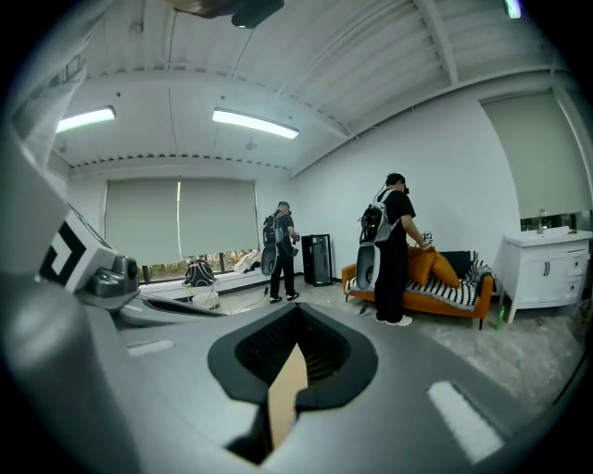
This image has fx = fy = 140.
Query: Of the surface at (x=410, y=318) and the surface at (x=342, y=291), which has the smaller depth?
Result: The surface at (x=410, y=318)
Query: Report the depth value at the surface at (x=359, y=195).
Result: 2.20 m
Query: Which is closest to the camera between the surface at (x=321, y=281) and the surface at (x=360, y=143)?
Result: The surface at (x=360, y=143)
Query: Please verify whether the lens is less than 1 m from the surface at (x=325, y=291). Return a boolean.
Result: False
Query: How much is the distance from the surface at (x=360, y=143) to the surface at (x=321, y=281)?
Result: 2.68 m
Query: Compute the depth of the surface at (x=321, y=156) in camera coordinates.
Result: 2.68 m
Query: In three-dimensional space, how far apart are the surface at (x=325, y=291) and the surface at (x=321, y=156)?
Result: 2.65 m
